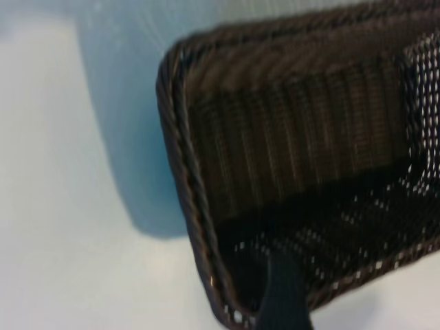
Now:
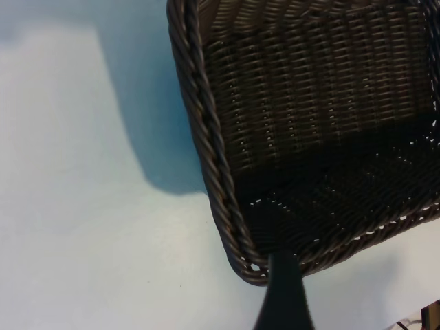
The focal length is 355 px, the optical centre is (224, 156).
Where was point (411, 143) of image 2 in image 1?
[388, 188]
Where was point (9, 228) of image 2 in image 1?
out of view
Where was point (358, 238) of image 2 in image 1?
[336, 284]
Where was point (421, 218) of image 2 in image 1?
[396, 264]
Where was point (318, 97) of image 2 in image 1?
[299, 148]
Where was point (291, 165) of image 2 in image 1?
[274, 211]
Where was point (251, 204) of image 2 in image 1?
[235, 250]
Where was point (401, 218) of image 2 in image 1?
[377, 264]
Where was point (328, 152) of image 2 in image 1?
[309, 199]
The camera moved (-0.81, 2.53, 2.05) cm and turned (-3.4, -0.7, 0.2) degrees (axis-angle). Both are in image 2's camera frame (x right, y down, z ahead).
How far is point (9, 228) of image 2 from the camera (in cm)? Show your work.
Match in image 1: out of view, so can't triangulate
Estimated depth: about 26.9 cm
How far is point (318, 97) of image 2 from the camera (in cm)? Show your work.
Match in image 1: (299, 148)
Lens distortion: small
With the camera's turn undone = (299, 148) rotated by (3.4, 0.7, -0.2) degrees = (304, 127)
Shift in y = 127 - 97 = 30 px
Pixels from centre = 127 - 156 = -29 px
Depth = (focal length * move down - pixels from centre * move ahead) / shift = (355 * 2.53 - (-29) * 2.05) / 30 = (898.15 - (-59.45)) / 30 = 957.6 / 30 = 31.9 cm
